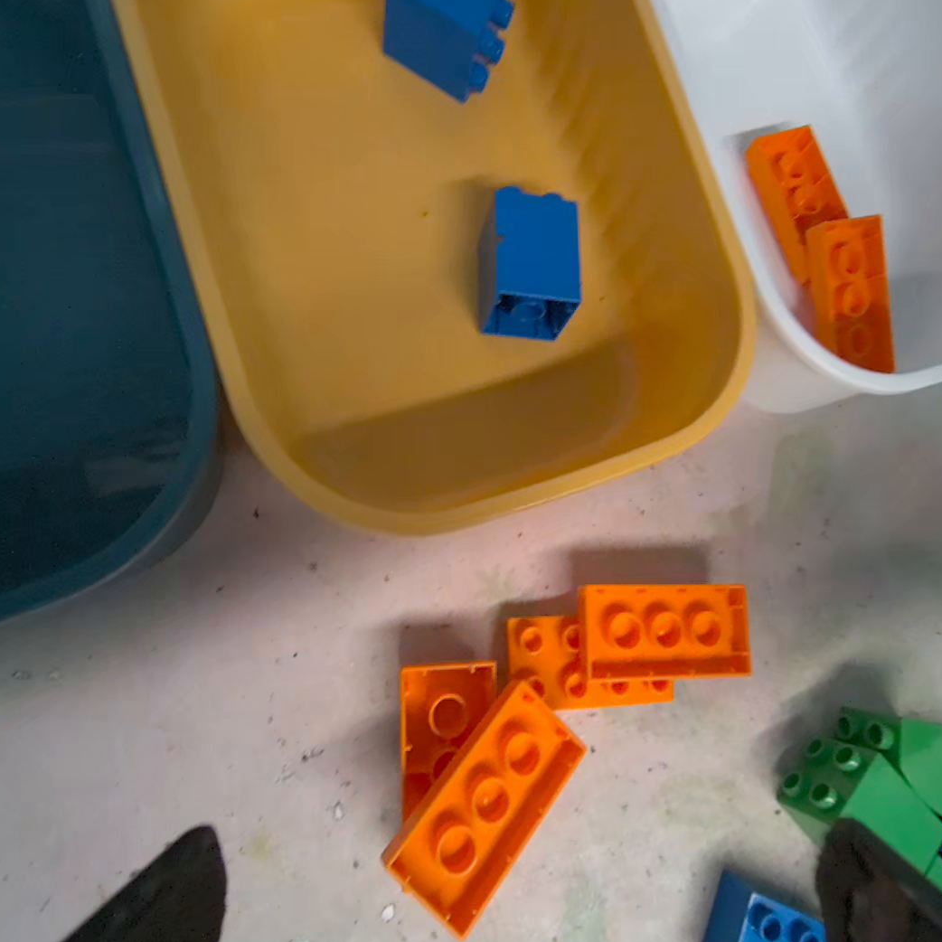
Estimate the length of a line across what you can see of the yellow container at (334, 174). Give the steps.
Actual size: about 16.0 cm
Opposite edges: (183, 243), (683, 98)
Apparent size = sqrt((683 - 183)^2 + (243 - 98)^2) = 521 px
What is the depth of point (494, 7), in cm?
23.1
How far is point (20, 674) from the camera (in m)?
0.193
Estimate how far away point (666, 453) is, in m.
0.184
